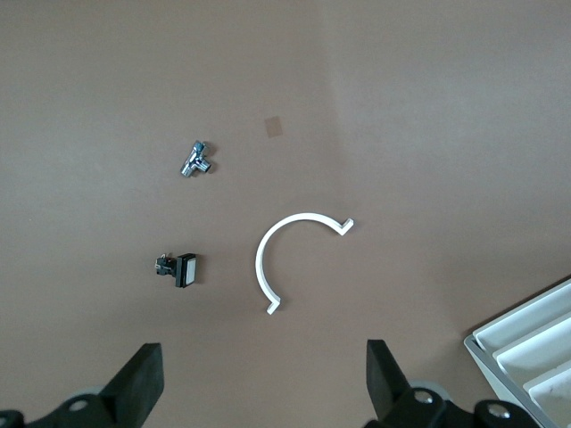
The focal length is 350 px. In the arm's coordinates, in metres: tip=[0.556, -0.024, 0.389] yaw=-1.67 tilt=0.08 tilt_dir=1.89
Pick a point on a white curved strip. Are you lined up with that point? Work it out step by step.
White curved strip: pixel (340, 227)
Where the gripper would land: (299, 227)
Error right in the picture ≈ 0.063 m
Error up in the picture ≈ 0.001 m
Picture right, in the arm's axes = (cos(yaw), sin(yaw)) = (cos(-1.67), sin(-1.67)) = (-0.099, -0.995)
Picture up, in the arm's axes = (-sin(yaw), cos(yaw)) = (0.995, -0.099)
Move = error right · picture right + error up · picture up = 0.063 · (-0.099, -0.995) + 0.001 · (0.995, -0.099) = (-0.005, -0.063) m
New position = tip + move = (0.556, -0.024) + (-0.005, -0.063) = (0.551, -0.087) m
Distance to move = √((-0.005)² + (-0.063)²) = 0.063 m
Lined up (within 0.02 m)? 0.063 ≥ 0.02, so no
